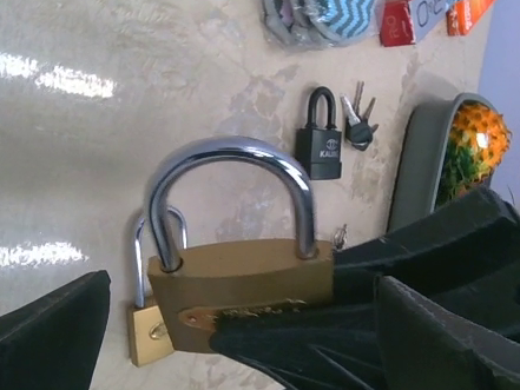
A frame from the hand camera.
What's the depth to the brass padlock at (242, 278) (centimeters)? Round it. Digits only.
16

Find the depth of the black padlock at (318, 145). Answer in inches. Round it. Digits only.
17

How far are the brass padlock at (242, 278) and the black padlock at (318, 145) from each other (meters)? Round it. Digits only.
0.28

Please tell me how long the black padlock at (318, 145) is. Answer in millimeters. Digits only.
87

